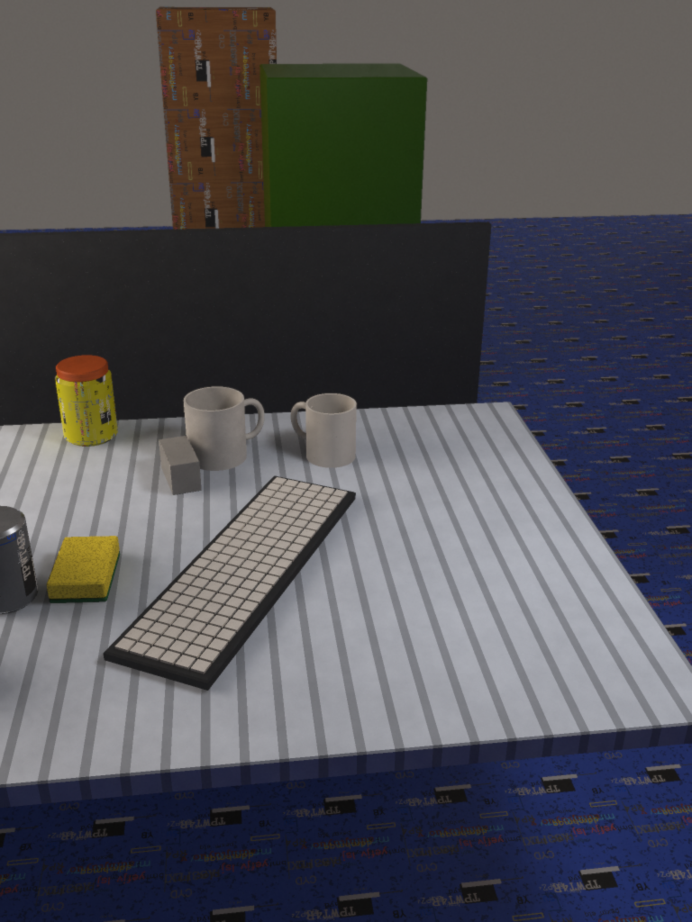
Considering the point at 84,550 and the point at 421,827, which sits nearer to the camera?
the point at 84,550

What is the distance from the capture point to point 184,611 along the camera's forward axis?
1.080m

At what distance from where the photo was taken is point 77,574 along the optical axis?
3.683 ft

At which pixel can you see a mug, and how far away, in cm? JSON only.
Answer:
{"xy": [328, 429], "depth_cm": 139.7}

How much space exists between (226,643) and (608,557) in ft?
1.692

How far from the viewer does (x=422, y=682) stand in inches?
39.40

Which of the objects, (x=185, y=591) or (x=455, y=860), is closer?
(x=185, y=591)

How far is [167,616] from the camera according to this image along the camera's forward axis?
107.2 cm

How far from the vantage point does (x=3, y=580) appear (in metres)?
1.076

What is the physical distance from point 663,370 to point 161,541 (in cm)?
287.3

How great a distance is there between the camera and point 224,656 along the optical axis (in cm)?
101.5

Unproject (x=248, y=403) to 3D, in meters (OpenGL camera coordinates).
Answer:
(-0.151, 0.088, -1.437)

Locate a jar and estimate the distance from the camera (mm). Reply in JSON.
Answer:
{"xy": [86, 401], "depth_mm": 1441}

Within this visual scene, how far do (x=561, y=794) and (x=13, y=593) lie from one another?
116.1 centimetres

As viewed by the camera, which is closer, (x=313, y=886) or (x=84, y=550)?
(x=84, y=550)

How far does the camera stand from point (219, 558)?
46.32 inches

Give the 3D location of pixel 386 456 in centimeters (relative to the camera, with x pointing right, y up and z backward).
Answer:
(6.3, 0.6, -146.0)

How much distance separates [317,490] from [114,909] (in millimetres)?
817

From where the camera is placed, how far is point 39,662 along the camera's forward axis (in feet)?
3.364
